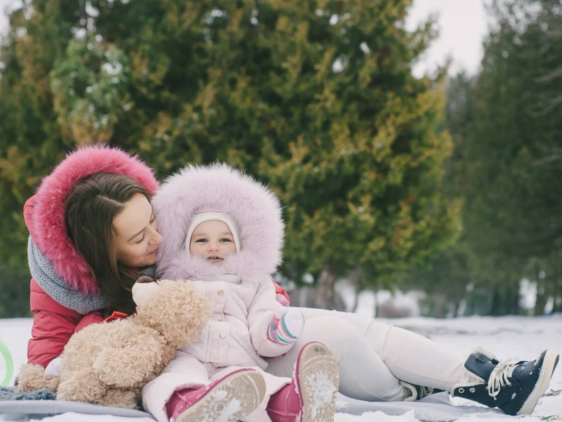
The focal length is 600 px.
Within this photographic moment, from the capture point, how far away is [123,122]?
970 cm

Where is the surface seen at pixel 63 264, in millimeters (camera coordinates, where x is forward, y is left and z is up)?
(2718, 962, -239)

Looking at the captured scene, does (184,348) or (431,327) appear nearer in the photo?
(184,348)

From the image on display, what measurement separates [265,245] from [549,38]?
10.9 meters

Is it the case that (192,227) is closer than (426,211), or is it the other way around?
(192,227)

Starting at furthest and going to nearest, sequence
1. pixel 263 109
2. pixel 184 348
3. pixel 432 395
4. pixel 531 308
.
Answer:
1. pixel 531 308
2. pixel 263 109
3. pixel 432 395
4. pixel 184 348

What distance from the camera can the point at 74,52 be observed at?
9605 mm

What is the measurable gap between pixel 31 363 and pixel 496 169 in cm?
1204

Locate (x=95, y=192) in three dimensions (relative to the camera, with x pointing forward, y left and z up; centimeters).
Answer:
(281, 85, 9)

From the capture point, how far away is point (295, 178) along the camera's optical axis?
857cm

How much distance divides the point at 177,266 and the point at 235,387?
88 centimetres

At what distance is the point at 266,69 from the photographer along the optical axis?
9.70m

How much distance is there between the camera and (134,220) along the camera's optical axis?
2787 mm

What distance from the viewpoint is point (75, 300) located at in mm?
2792

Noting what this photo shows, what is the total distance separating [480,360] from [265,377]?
1.06 m

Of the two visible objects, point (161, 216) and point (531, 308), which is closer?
point (161, 216)

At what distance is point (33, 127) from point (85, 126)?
1.60 m

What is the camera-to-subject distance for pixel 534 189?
12.2m

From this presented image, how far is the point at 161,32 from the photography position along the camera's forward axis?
998 cm

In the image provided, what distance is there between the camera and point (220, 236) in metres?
2.84

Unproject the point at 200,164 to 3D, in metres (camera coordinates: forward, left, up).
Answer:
(9.06, 1.20, 0.70)

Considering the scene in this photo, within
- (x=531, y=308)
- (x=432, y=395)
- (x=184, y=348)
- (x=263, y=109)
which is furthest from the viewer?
(x=531, y=308)

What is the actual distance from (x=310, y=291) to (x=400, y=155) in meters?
10.0
